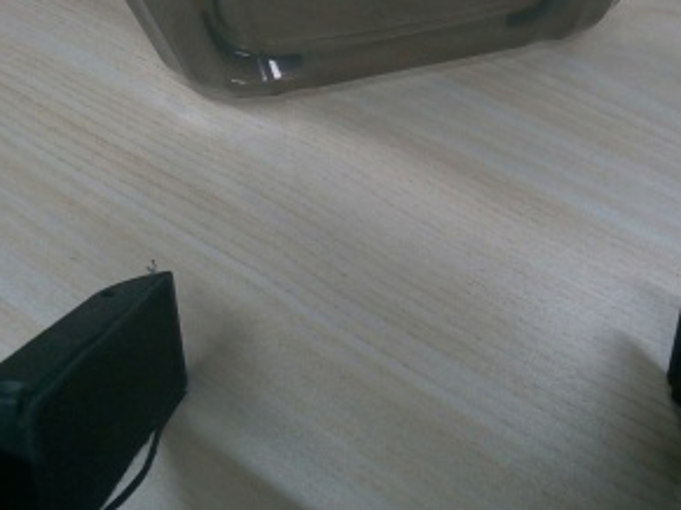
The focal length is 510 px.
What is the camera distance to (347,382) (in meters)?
0.098

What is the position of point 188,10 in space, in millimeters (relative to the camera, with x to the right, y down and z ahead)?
(-32, -52, 110)

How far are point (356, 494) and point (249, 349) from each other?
34 millimetres

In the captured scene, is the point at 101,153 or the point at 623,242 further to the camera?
the point at 101,153

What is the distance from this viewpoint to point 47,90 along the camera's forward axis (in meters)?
0.138

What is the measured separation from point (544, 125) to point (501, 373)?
2.52 inches

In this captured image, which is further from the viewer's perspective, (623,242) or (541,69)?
(541,69)

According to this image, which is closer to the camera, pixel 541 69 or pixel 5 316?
pixel 5 316

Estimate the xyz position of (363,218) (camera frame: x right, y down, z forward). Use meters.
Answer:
(0.006, -0.008, 0.114)

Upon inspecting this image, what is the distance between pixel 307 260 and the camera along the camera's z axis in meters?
0.110

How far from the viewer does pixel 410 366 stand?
98mm

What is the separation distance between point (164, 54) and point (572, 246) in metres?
0.112

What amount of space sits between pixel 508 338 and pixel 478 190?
35mm

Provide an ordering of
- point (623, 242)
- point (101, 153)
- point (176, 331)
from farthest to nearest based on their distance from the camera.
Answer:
1. point (101, 153)
2. point (623, 242)
3. point (176, 331)

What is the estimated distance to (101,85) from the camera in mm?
138

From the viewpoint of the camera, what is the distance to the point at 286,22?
0.135 meters

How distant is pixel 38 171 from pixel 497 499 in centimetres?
12.3

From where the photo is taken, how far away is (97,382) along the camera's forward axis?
65 millimetres

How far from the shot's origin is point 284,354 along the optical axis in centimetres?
10.1

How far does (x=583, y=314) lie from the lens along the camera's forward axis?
100 mm

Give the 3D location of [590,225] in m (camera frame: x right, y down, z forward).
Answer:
(0.056, -0.007, 0.109)

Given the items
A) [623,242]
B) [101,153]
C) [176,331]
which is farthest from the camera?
[101,153]

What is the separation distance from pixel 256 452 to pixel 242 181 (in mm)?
60
